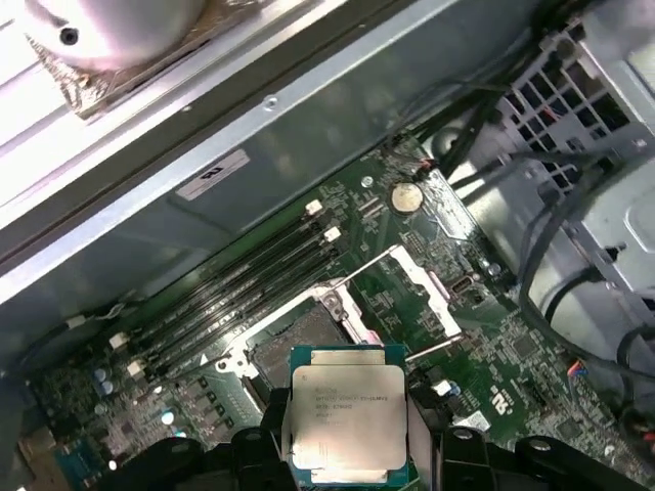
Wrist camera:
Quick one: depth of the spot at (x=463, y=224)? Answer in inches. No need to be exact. Around 11 in.
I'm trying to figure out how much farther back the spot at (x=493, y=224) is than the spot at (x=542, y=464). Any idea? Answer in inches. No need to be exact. 7 in.
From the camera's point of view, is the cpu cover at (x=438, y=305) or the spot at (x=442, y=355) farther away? It's the spot at (x=442, y=355).
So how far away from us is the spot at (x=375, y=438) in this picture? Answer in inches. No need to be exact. About 6 in from the camera.
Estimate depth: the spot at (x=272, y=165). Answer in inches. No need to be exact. Maybe 8 in.
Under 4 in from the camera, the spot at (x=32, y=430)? No.
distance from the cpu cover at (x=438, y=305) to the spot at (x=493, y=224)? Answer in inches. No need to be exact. I get 4 in.
